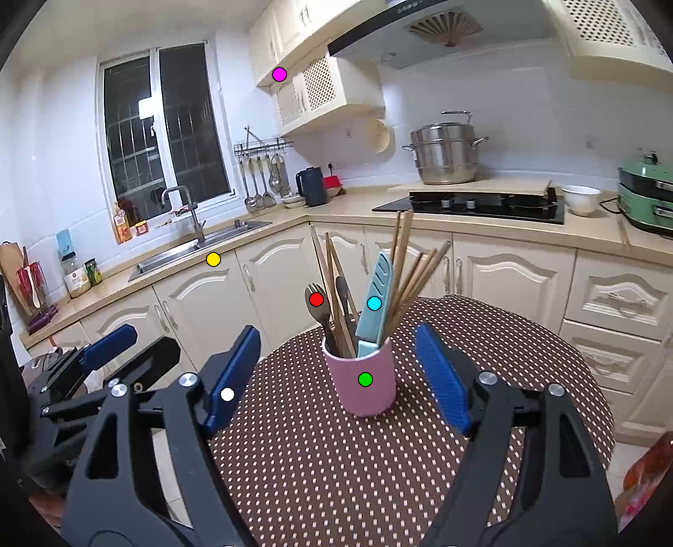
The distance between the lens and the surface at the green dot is 27.2 centimetres.
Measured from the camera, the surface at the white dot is 7.3 centimetres away.
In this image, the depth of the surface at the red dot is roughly 31.2 centimetres.
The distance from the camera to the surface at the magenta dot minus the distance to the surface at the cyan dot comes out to 118.9 centimetres.
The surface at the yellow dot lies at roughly 108.6 centimetres from the camera.
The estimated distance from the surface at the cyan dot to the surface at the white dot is 20.1 centimetres.
